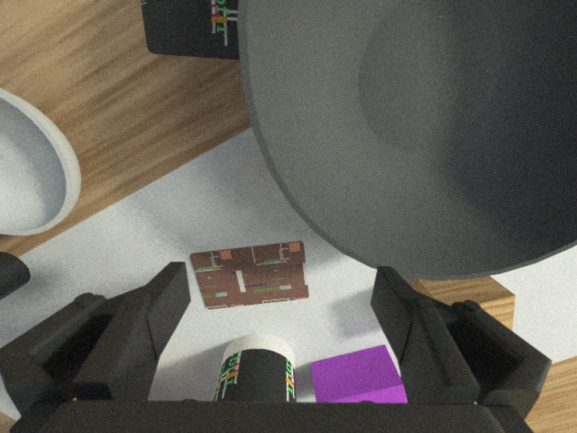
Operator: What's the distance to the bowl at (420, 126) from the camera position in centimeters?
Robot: Its depth is about 14.4cm.
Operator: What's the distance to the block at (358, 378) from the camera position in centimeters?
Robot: Its depth is about 19.9cm.
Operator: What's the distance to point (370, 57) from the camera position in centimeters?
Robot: Its depth is about 13.0cm.
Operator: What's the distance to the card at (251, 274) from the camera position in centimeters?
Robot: Its depth is about 18.5cm.
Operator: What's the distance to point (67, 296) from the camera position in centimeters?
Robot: Its depth is about 18.9cm.
